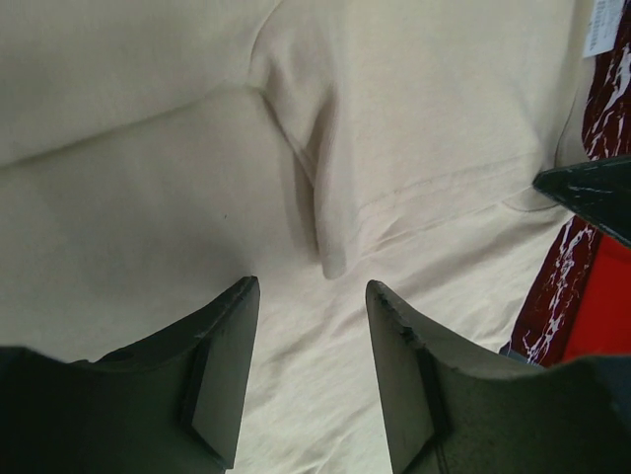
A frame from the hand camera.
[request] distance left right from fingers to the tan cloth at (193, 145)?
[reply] Left 1.5 inches.
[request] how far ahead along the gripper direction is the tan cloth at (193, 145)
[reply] Roughly 0.7 inches.
